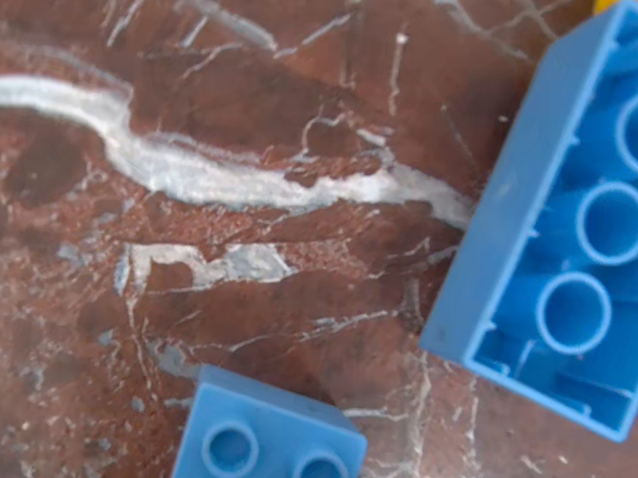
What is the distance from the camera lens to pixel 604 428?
0.301 feet

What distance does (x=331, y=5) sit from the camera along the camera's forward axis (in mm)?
110

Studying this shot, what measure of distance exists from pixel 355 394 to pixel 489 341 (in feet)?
0.09

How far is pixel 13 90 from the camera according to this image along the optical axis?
0.310 feet

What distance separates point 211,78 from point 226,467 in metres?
0.07

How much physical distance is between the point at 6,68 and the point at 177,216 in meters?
0.04

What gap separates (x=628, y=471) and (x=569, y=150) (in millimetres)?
70

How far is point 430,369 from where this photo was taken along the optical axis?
0.363 feet

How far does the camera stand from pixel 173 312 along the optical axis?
99 millimetres

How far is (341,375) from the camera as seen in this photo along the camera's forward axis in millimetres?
106

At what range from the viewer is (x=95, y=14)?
99 mm

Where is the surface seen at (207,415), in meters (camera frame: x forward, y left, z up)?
(0.081, 0.020, -0.029)

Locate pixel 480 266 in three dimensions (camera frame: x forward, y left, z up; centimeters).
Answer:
(9.6, -2.8, -0.5)

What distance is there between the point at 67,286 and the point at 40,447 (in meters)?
0.03

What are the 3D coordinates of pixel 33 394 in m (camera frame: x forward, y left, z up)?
(0.092, 0.060, -0.030)

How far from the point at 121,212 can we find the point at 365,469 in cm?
7.4

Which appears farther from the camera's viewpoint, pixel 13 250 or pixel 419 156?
pixel 419 156

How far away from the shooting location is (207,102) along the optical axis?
4.06 inches

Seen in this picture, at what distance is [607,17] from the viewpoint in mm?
97
